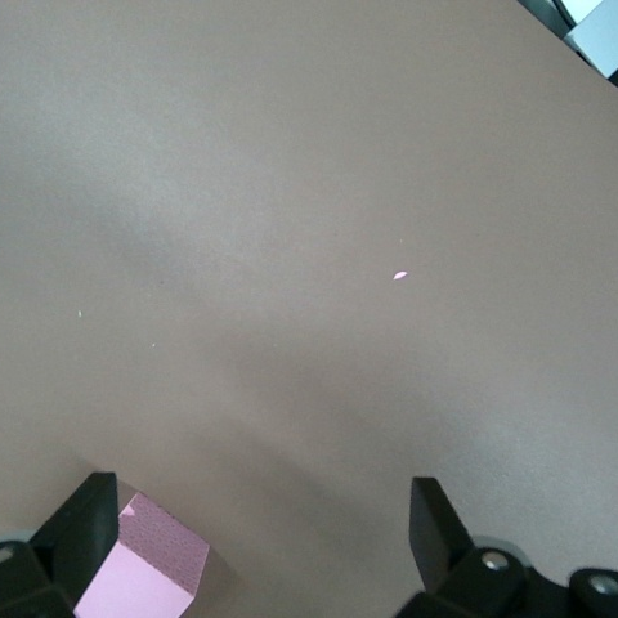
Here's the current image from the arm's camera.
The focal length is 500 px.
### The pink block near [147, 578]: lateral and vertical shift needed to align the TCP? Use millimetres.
71 mm to the left / 91 mm down

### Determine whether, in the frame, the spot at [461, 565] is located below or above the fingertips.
below

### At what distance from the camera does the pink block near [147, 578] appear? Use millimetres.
271 mm

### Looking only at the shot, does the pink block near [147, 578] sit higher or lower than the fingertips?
lower

